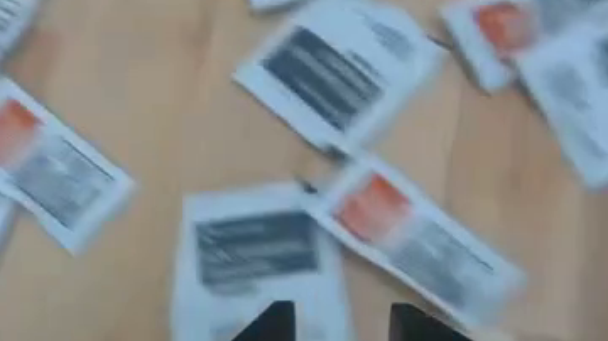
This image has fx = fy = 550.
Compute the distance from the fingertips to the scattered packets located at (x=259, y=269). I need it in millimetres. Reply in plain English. Distance from the fingertips to the scattered packets located at (x=259, y=269): 65 mm.
